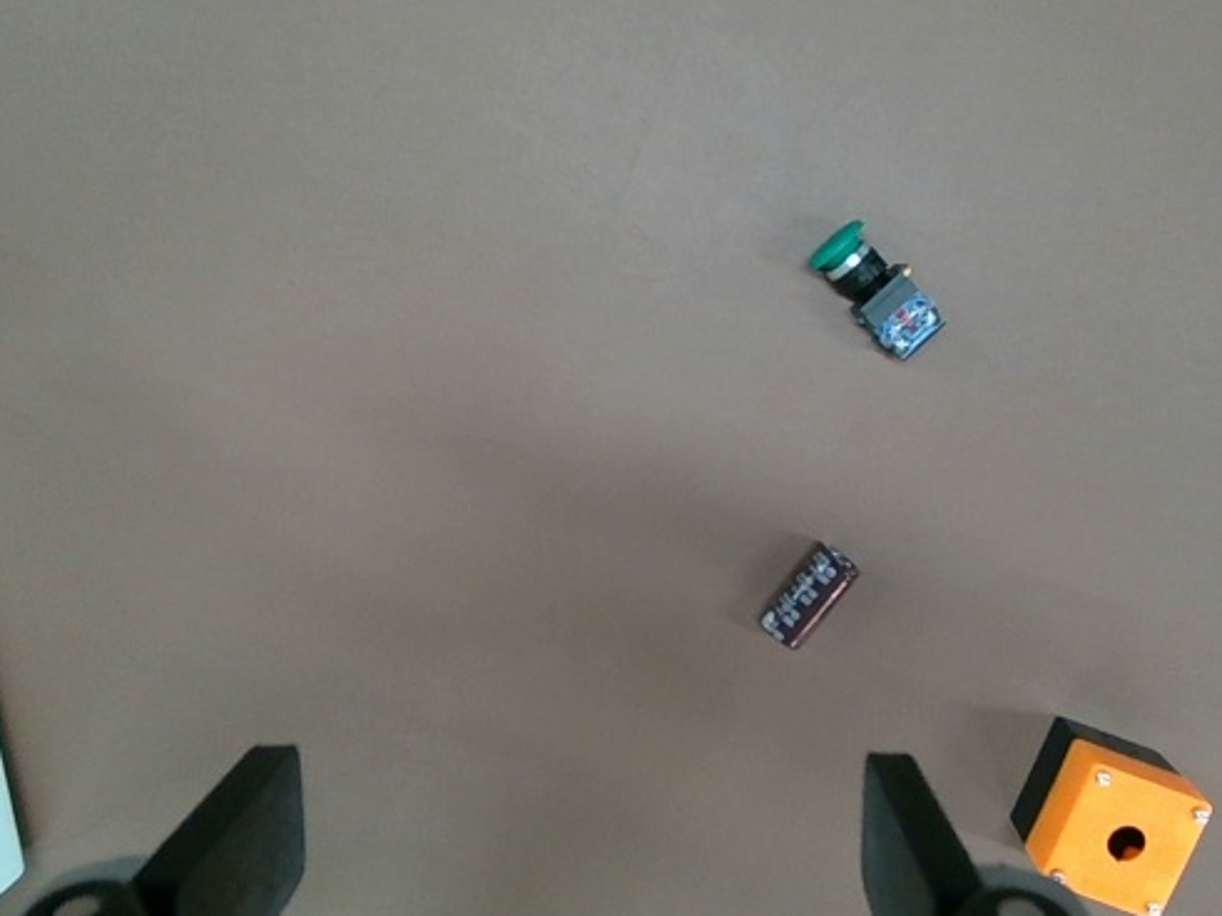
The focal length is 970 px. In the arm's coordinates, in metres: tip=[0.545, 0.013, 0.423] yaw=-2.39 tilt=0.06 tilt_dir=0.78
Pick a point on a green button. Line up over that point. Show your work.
Green button: pixel (874, 285)
Going straight down, the gripper lands at: (673, 442)
Error right in the picture ≈ 0.115 m
Error up in the picture ≈ 0.092 m
Picture right, in the arm's axes = (cos(yaw), sin(yaw)) = (cos(-2.39), sin(-2.39)) = (-0.731, -0.683)
Picture up, in the arm's axes = (-sin(yaw), cos(yaw)) = (0.683, -0.731)
Move = error right · picture right + error up · picture up = 0.115 · (-0.731, -0.683) + 0.092 · (0.683, -0.731) = (-0.021, -0.146) m
Target = tip + move = (0.545, 0.013) + (-0.021, -0.146) = (0.524, -0.133) m
Length of the move = √((-0.021)² + (-0.146)²) = 0.148 m
Lined up to begin with (within 0.02 m)? 0.148 ≥ 0.02, so no
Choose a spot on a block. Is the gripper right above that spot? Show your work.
Block: pixel (812, 593)
Going straight down, the gripper lands at: (673, 442)
Error right in the picture ≈ 0.082 m
Error up in the picture ≈ -0.086 m
Picture right, in the arm's axes = (cos(yaw), sin(yaw)) = (cos(-2.39), sin(-2.39)) = (-0.731, -0.683)
Picture up, in the arm's axes = (-sin(yaw), cos(yaw)) = (0.683, -0.731)
Move = error right · picture right + error up · picture up = 0.082 · (-0.731, -0.683) + (-0.086) · (0.683, -0.731) = (-0.119, 0.007) m
Target = tip + move = (0.545, 0.013) + (-0.119, 0.007) = (0.426, 0.020) m
Length of the move = √((-0.119)² + 0.007²) = 0.119 m
Lined up (within 0.02 m)? 0.119 ≥ 0.02, so no
